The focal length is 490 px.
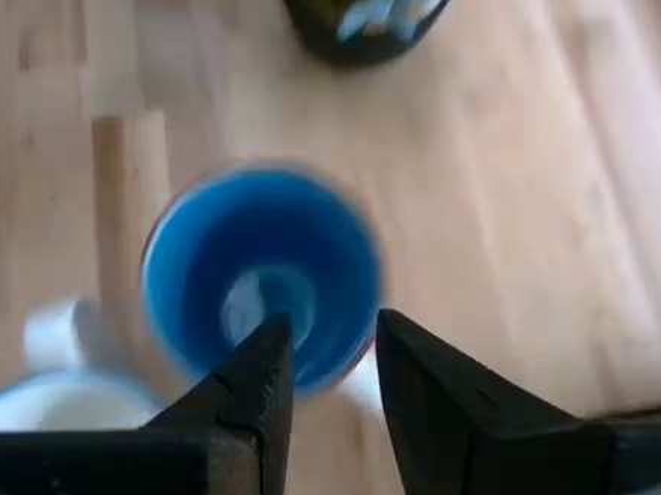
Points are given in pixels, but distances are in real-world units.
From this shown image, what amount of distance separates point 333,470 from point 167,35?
28.1 centimetres

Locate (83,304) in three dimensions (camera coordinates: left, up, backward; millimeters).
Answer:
(97, -22, -183)

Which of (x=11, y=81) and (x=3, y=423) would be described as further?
(x=11, y=81)

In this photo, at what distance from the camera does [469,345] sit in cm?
27.6

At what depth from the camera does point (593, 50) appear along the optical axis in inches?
13.43

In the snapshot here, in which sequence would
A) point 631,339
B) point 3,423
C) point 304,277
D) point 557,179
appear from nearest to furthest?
point 3,423, point 304,277, point 631,339, point 557,179

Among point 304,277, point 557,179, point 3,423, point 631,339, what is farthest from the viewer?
point 557,179

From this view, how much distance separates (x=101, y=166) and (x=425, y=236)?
196 mm

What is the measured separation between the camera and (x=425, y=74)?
32.2cm

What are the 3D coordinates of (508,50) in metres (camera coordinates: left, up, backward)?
(-0.117, 0.131, -0.334)

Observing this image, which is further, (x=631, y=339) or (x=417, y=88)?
(x=417, y=88)

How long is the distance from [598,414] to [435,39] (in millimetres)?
247

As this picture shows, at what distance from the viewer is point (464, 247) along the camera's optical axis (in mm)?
292

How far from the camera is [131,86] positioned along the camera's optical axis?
0.30m

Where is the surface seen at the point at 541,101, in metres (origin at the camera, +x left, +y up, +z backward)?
(-0.135, 0.094, -0.325)

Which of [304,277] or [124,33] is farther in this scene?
[124,33]

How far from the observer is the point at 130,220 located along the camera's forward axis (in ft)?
0.90

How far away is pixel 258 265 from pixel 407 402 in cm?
18.9

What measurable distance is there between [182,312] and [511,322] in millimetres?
183

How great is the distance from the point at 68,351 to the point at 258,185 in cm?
9.2

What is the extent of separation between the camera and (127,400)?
6.01 inches

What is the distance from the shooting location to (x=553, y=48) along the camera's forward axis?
0.34m

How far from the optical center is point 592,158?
1.042 ft
